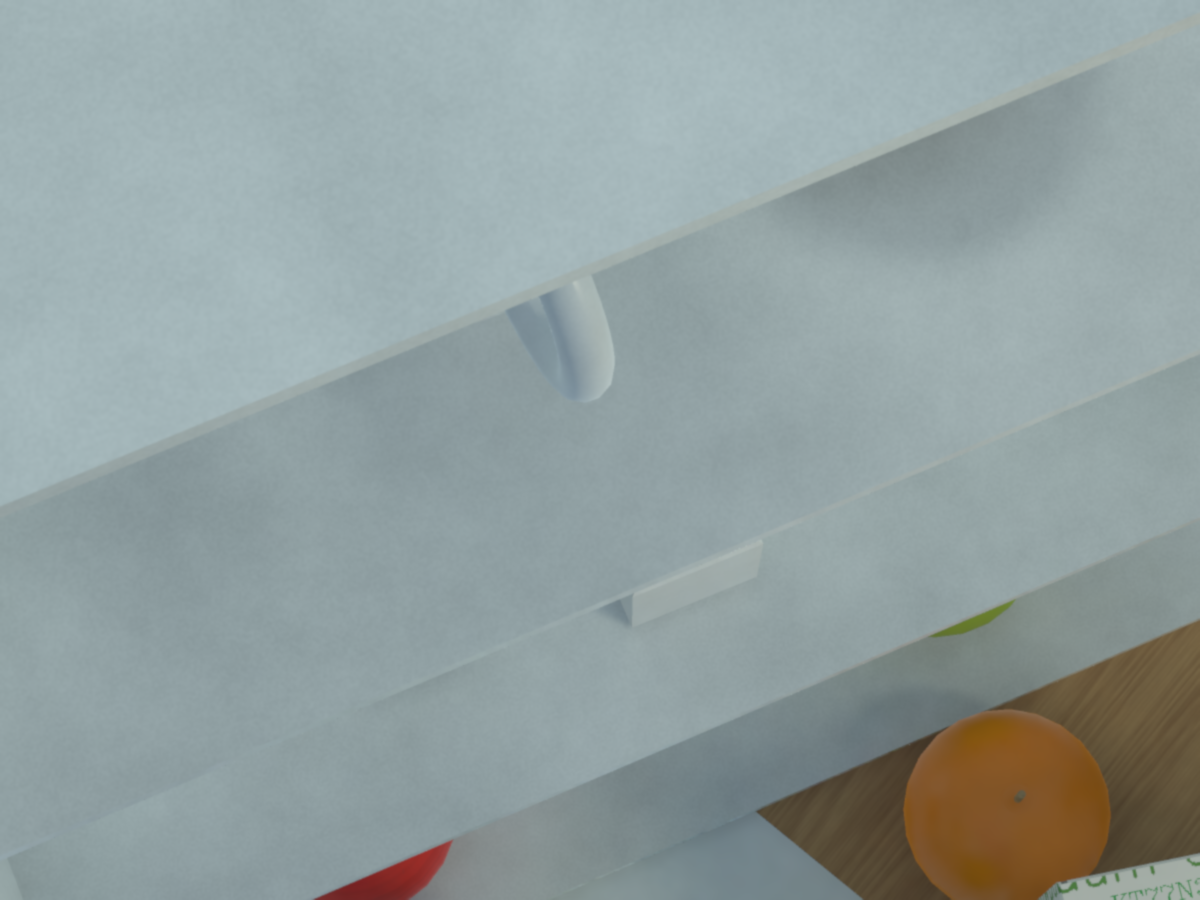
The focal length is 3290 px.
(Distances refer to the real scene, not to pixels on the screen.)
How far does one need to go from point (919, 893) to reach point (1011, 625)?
0.09 meters

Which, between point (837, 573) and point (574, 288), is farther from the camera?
point (837, 573)

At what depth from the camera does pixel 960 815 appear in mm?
1018

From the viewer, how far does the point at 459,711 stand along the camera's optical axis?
2.807 ft

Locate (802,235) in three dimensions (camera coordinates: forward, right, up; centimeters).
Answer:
(65.6, 4.0, 4.3)

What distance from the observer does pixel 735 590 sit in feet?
2.83

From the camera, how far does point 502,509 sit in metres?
0.64

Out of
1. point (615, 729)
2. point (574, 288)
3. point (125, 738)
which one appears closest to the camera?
point (574, 288)

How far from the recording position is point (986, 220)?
2.155 feet

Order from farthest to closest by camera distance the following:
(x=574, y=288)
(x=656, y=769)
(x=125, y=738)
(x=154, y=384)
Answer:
1. (x=656, y=769)
2. (x=125, y=738)
3. (x=574, y=288)
4. (x=154, y=384)

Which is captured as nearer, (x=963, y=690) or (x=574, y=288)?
(x=574, y=288)

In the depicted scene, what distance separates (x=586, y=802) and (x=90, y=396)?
2.177 ft

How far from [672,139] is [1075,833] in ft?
2.05

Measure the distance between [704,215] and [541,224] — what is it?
0.02m

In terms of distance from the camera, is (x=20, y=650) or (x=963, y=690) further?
(x=963, y=690)

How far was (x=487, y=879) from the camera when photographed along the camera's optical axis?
41.91 inches

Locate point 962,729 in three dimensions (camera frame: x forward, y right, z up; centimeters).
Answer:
(103.5, 11.4, -8.8)

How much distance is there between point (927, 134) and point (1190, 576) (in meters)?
0.68

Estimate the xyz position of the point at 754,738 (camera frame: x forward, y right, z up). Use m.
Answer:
(1.075, 0.051, -0.094)

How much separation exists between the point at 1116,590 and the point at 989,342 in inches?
17.76

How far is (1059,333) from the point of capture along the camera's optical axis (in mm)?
651

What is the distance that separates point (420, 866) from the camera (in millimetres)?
1020

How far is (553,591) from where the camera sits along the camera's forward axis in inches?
25.15
